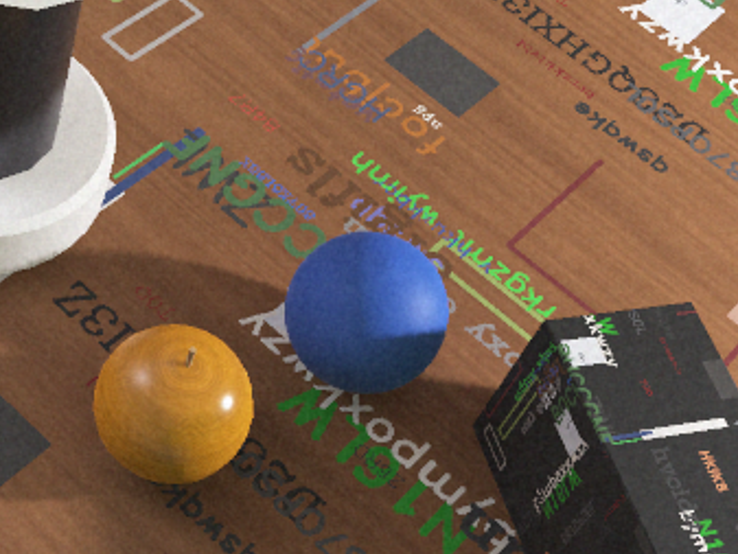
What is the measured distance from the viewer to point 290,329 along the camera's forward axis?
617mm

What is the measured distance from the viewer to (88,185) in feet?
2.05

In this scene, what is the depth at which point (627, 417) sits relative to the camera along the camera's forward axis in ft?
1.89

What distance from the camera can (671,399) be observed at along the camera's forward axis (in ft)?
1.92

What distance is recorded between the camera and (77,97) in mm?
651

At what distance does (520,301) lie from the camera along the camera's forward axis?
0.70 metres

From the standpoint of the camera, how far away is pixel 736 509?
22.23 inches

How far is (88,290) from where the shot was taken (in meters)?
0.64
